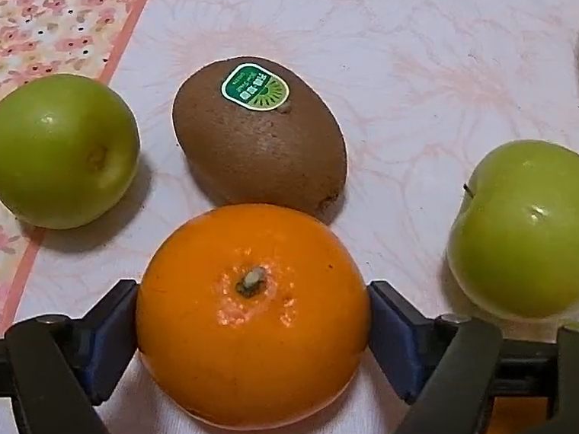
required jaw opening for the orange at (251, 308): 2.1 inches
depth to the orange at (251, 308): 4.5 inches
